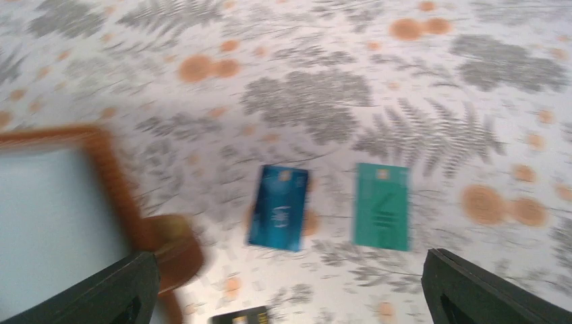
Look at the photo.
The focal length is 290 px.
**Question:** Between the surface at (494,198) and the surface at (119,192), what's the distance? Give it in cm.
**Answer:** 31.9 centimetres

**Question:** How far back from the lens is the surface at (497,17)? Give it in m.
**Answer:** 0.374 metres

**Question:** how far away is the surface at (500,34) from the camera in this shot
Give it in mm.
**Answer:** 362 millimetres

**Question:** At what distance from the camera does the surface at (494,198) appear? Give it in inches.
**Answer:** 11.0 inches

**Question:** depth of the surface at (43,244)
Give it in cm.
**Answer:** 9.2 centimetres

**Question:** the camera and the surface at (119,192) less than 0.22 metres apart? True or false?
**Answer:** True

